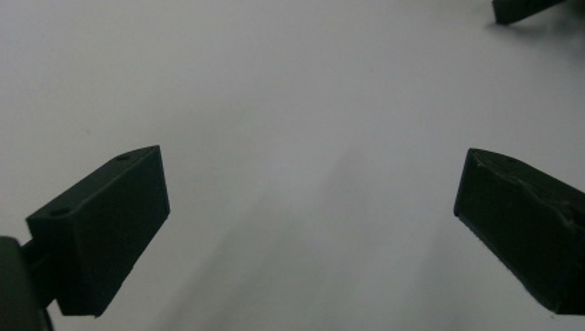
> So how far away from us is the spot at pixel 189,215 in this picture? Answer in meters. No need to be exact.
Approximately 0.14 meters.
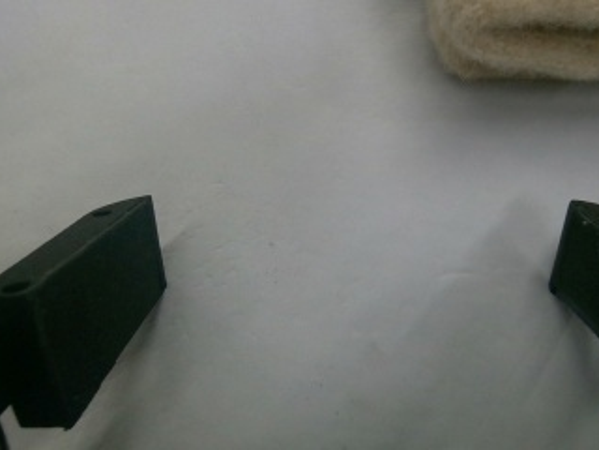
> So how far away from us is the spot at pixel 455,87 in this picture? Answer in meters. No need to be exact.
Approximately 0.12 meters.
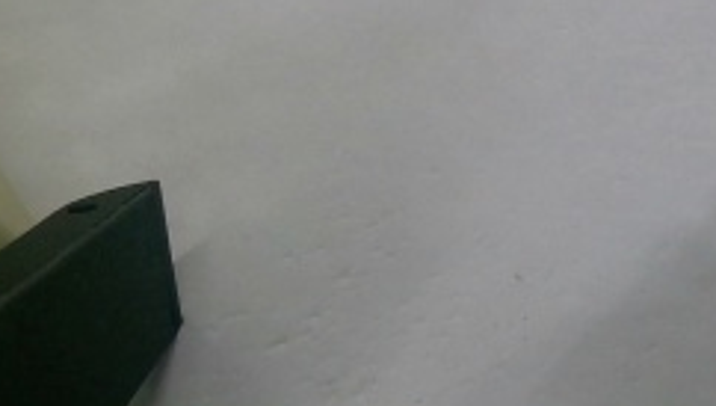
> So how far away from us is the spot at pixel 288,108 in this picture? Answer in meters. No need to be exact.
Approximately 0.12 meters.
